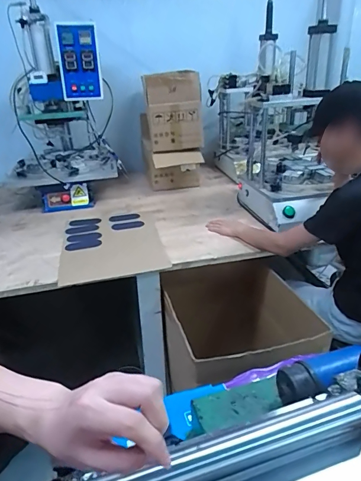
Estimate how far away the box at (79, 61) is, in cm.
146.5
